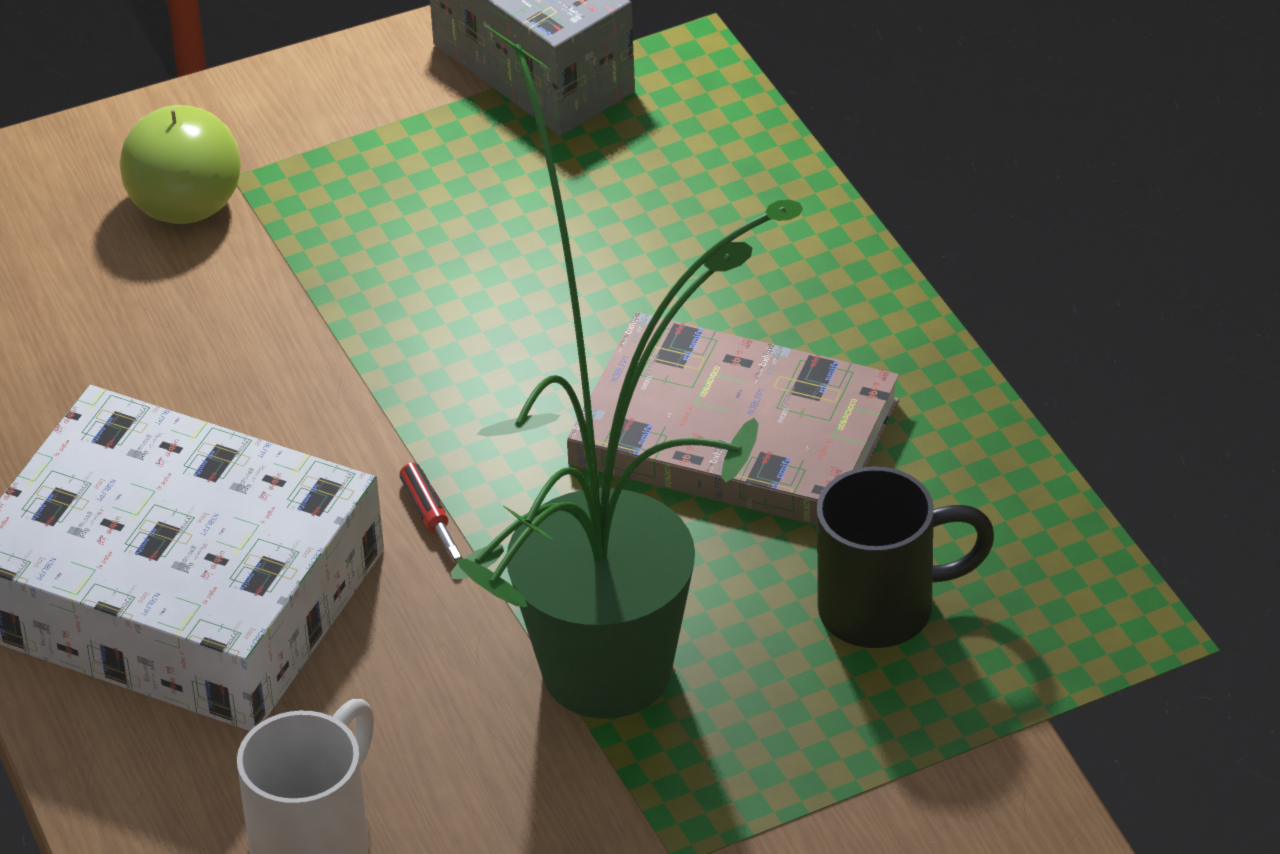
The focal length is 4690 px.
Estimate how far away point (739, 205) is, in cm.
298.7
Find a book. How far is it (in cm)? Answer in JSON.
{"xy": [724, 391], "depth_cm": 283.6}
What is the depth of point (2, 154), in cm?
304.6
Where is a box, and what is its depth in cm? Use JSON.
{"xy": [180, 555], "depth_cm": 269.6}
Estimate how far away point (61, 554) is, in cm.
270.0
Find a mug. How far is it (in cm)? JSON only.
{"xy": [884, 555], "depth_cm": 265.7}
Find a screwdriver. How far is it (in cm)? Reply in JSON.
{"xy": [428, 506], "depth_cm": 278.6}
